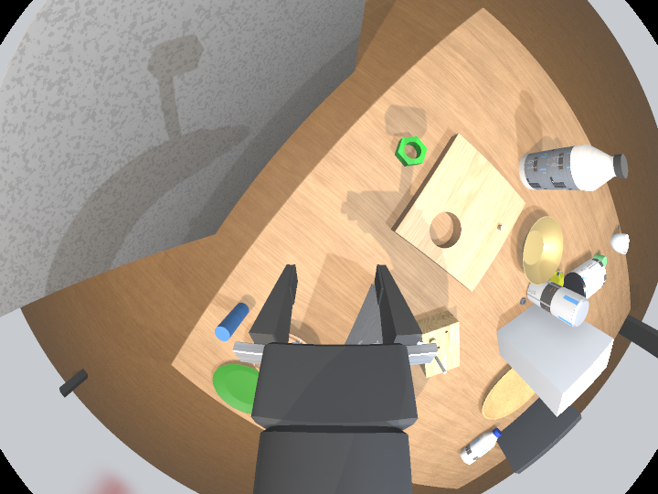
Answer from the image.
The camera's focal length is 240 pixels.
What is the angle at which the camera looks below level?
79 deg
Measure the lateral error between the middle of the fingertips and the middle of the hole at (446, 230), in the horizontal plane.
157 mm
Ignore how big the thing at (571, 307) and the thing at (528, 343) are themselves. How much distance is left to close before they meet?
8 mm
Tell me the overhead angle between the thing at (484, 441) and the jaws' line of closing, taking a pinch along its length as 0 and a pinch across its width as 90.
56 deg
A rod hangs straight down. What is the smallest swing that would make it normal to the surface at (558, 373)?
90 deg
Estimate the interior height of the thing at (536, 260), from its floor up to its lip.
33 mm
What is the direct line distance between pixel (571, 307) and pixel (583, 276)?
150 mm
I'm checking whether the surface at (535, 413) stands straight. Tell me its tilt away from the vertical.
0 deg
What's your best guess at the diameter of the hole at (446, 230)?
52 mm
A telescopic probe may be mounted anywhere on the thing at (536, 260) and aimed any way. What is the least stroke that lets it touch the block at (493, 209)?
30 mm
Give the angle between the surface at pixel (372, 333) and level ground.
90 deg
